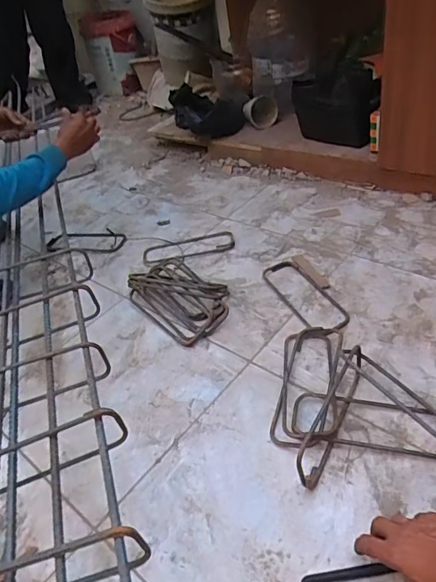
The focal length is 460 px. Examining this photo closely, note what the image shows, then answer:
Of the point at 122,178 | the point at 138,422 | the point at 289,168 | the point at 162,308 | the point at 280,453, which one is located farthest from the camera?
the point at 122,178

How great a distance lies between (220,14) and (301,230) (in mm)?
802

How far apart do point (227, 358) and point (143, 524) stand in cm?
34.3

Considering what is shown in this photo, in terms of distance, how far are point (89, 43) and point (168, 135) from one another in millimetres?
835

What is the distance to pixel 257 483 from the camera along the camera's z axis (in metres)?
0.72

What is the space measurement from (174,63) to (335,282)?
1274 mm

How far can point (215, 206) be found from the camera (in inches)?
53.78

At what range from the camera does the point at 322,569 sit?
0.61 m

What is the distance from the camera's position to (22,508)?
0.76 m

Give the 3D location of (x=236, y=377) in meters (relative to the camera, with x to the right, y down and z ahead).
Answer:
(0.035, 0.168, 0.885)

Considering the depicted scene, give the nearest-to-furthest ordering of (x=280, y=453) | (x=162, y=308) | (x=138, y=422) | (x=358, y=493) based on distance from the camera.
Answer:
1. (x=358, y=493)
2. (x=280, y=453)
3. (x=138, y=422)
4. (x=162, y=308)

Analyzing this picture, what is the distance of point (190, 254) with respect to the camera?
1.20m

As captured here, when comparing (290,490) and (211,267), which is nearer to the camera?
(290,490)

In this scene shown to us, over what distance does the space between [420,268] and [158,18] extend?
1.36m

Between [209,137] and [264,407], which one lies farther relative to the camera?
[209,137]

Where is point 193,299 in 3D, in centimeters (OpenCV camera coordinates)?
(-5.4, 1.8, 102.5)

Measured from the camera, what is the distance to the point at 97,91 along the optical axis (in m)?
2.17

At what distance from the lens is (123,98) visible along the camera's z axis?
214.0 centimetres

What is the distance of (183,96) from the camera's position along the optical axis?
57.74 inches

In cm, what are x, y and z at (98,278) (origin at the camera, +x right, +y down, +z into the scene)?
(-31.6, -3.2, 121.2)

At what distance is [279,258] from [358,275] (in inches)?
7.62

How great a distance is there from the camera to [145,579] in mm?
643

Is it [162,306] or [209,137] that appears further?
[209,137]
